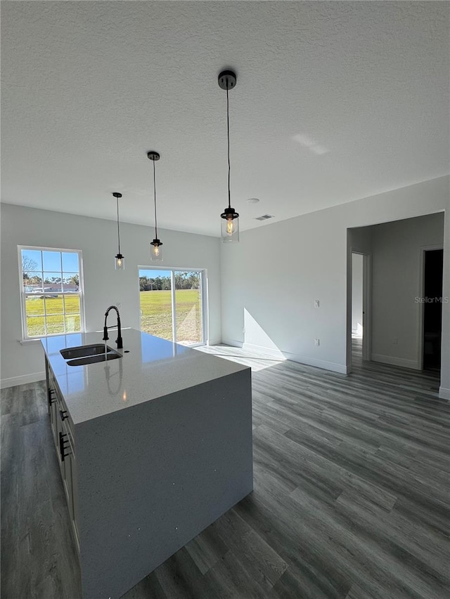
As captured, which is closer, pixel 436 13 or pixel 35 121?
pixel 436 13

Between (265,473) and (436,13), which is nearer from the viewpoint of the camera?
(436,13)

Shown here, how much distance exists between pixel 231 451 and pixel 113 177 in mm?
3106

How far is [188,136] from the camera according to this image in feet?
7.24

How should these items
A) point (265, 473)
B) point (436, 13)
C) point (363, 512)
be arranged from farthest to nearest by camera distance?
1. point (265, 473)
2. point (363, 512)
3. point (436, 13)

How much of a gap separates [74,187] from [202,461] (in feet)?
11.4

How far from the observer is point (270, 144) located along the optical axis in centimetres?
234

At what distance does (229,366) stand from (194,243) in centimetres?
480

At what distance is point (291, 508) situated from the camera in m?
1.74

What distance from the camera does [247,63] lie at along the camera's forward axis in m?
1.50

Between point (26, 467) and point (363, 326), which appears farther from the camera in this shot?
point (363, 326)

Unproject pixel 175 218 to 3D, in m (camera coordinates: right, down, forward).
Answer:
(-0.96, -1.56, 4.87)

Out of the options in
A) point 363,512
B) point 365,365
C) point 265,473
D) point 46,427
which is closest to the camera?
point 363,512

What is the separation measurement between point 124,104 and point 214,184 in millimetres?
1562

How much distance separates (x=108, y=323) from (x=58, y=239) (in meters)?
1.73

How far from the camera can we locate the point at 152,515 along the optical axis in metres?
1.37

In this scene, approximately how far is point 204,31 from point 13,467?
11.3ft

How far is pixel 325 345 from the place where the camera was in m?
4.49

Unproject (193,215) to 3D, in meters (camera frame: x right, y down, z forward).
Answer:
(-0.57, -1.55, 4.64)

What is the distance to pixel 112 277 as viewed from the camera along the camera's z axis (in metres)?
4.89

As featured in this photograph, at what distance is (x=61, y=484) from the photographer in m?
2.01

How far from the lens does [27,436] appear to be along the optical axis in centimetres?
262

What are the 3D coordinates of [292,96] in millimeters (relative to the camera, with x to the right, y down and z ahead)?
(468, -1417, 1760)
